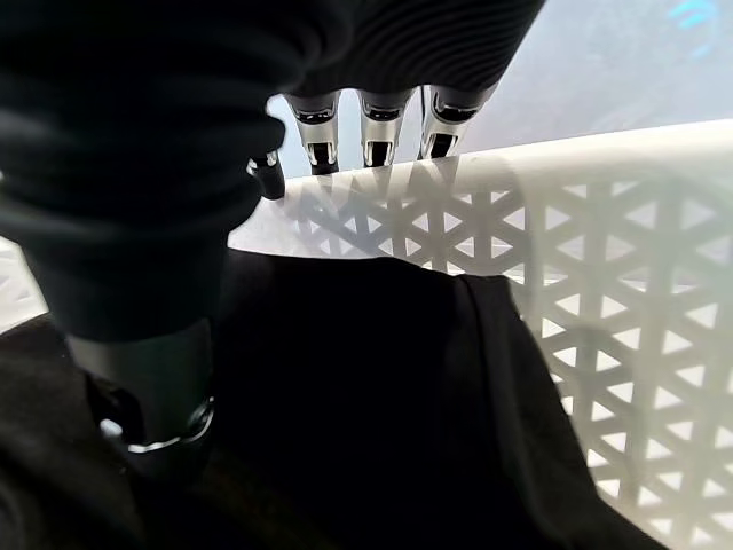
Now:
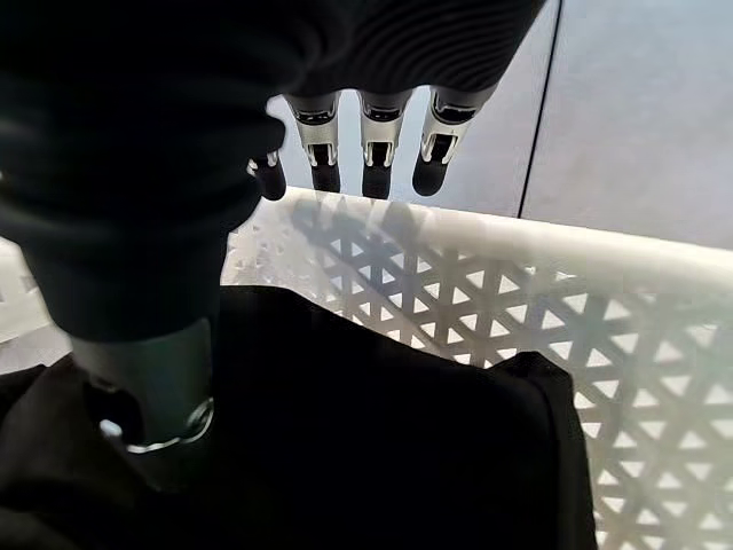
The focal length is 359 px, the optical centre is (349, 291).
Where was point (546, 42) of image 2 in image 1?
hidden
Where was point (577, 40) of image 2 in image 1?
hidden
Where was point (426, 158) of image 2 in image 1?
on the gripper
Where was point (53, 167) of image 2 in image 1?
on the gripper
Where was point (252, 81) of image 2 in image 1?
on the gripper
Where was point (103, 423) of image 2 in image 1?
on the gripper
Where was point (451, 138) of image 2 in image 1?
on the gripper
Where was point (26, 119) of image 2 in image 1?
on the gripper
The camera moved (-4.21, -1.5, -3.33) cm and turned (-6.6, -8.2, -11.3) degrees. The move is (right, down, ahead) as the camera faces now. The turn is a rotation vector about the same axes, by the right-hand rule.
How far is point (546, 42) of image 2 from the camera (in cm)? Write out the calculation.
Match in image 1: hidden, so can't triangulate
Depth ≈ 38.2 cm
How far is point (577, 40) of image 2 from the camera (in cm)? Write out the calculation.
Match in image 1: hidden, so can't triangulate
Depth ≈ 36.1 cm
